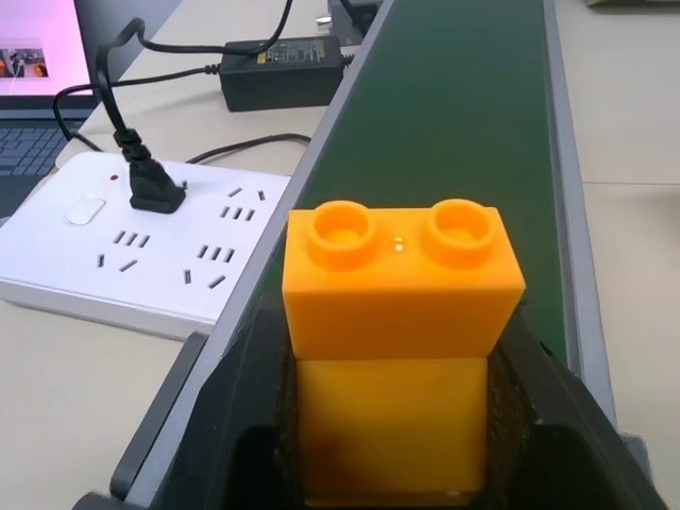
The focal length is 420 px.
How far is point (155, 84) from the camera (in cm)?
35.1
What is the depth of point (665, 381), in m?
0.166
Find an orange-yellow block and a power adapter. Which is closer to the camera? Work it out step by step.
Orange-yellow block: at (386, 284), depth ~ 6.2 cm
Power adapter: at (299, 73), depth ~ 30.1 cm
Depths: 6.2 < 30.1
Closer: orange-yellow block
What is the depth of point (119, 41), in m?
0.206
